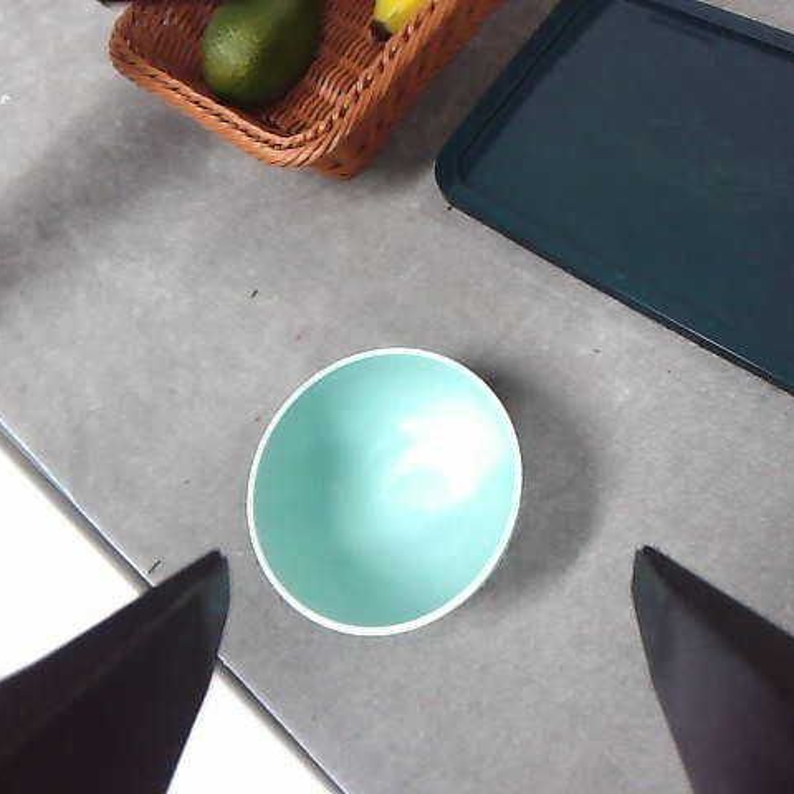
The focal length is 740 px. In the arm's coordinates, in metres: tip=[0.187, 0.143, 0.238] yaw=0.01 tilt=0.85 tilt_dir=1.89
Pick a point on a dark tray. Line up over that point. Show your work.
Dark tray: pixel (715, 184)
Where the gripper would land: (595, 672)
Offset right in the image ≈ 0.079 m
Offset up in the image ≈ 0.224 m
Image right, in the arm's axes = (cos(yaw), sin(yaw)) = (cos(0.01), sin(0.01)) = (1.000, 0.010)
Image up, in the arm's axes = (-sin(yaw), cos(yaw)) = (-0.010, 1.000)
Move = offset right × image right + offset up × image up = 0.079 × (1.000, 0.010) + 0.224 × (-0.010, 1.000) = (0.077, 0.225) m
Goal = tip + move = (0.187, 0.143) + (0.077, 0.225) = (0.264, 0.368) m
Length of the move = √(0.077² + 0.225²) = 0.238 m
Lined up already (within 0.02 m)? 0.238 ≥ 0.02, so no
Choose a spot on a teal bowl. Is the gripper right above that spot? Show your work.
Teal bowl: pixel (386, 490)
Where the gripper would land: (595, 672)
Offset right in the image ≈ -0.091 m
Offset up in the image ≈ 0.084 m
Image right, in the arm's axes = (cos(yaw), sin(yaw)) = (cos(0.01), sin(0.01)) = (1.000, 0.010)
Image up, in the arm's axes = (-sin(yaw), cos(yaw)) = (-0.010, 1.000)
Move = offset right × image right + offset up × image up = -0.091 × (1.000, 0.010) + 0.084 × (-0.010, 1.000) = (-0.092, 0.083) m
Goal = tip + move = (0.187, 0.143) + (-0.092, 0.083) = (0.095, 0.226) m
Length of the move = √((-0.092)² + 0.083²) = 0.124 m
Lined up (within 0.02 m)? 0.124 ≥ 0.02, so no
